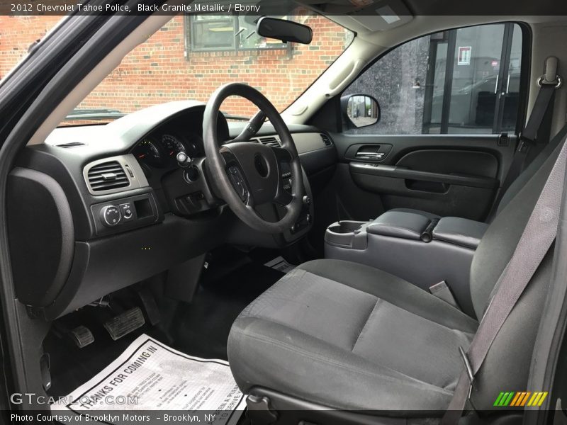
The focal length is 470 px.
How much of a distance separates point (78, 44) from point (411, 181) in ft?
6.23

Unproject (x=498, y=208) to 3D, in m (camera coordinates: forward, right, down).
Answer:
(1.66, 0.75, -0.01)

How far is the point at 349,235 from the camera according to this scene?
191 cm

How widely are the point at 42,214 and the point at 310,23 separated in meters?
1.69

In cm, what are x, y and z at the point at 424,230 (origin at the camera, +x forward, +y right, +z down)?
(178, 53, 7)

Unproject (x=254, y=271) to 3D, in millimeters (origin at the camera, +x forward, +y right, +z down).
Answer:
(2443, -152, 305)

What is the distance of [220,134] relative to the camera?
184cm

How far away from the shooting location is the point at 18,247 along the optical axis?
1.29 metres

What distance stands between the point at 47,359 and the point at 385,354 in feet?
3.34

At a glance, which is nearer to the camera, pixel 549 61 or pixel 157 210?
pixel 157 210

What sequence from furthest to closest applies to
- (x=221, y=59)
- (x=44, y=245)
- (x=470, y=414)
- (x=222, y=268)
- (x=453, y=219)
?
(x=221, y=59) > (x=222, y=268) > (x=453, y=219) > (x=44, y=245) > (x=470, y=414)

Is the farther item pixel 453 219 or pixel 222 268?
pixel 222 268

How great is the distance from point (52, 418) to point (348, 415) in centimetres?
98

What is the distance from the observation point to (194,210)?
1.66m

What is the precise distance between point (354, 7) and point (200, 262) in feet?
4.23

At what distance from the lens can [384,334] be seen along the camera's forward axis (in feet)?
4.09

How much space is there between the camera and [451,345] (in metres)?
1.21

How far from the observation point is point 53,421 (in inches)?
56.7

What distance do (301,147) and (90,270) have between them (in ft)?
4.50

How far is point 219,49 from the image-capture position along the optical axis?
13.5ft

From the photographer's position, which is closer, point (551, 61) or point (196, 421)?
point (196, 421)

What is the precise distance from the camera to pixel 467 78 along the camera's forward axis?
2900 millimetres

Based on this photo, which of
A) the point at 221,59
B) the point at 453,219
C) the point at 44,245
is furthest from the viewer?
the point at 221,59
